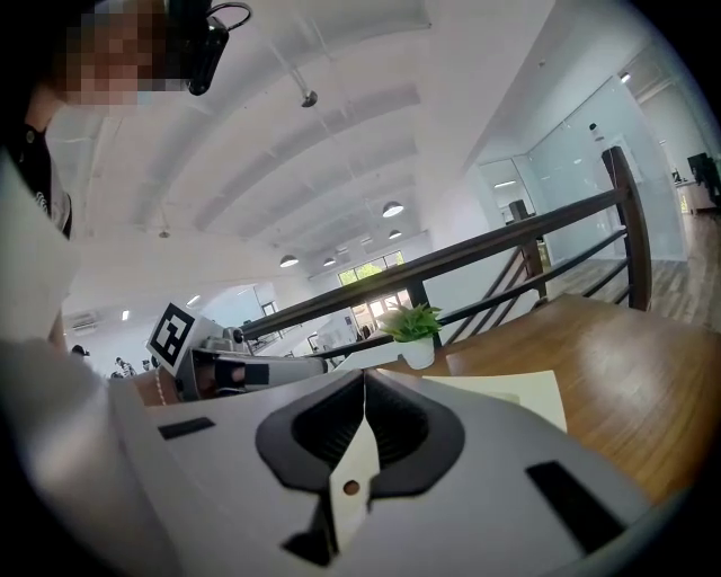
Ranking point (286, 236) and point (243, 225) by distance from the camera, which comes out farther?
point (286, 236)
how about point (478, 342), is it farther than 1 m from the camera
no
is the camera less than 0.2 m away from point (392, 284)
no
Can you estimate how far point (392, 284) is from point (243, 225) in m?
5.02 m
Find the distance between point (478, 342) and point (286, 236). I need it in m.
5.80 m
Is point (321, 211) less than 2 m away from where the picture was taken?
no
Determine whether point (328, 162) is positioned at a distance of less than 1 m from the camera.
no
